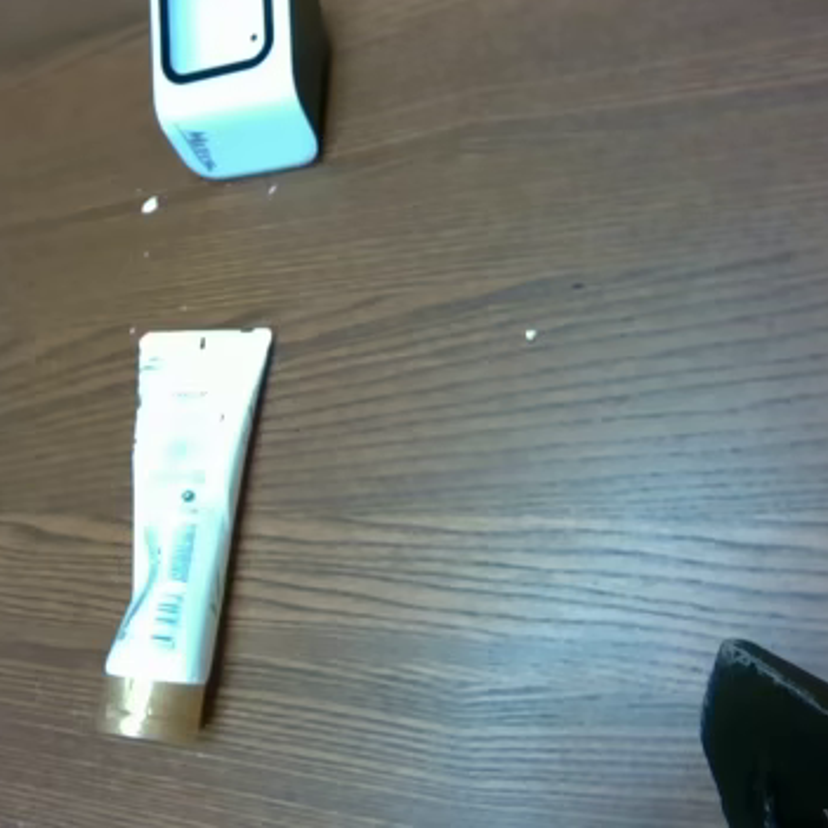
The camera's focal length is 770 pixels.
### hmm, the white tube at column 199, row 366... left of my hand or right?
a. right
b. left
b

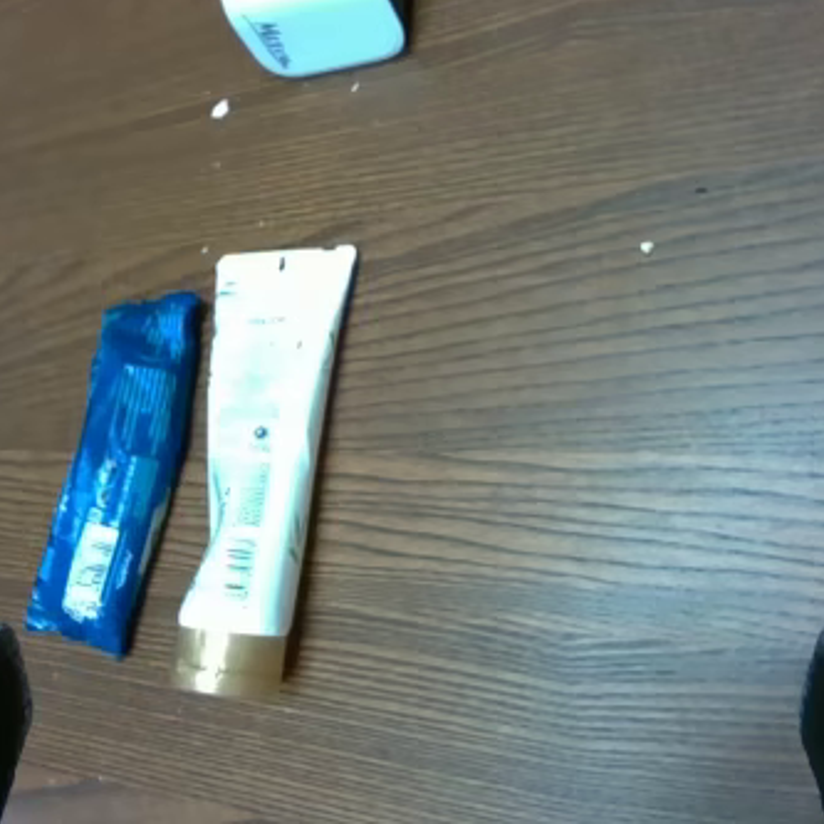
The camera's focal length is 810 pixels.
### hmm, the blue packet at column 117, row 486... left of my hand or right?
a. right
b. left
b

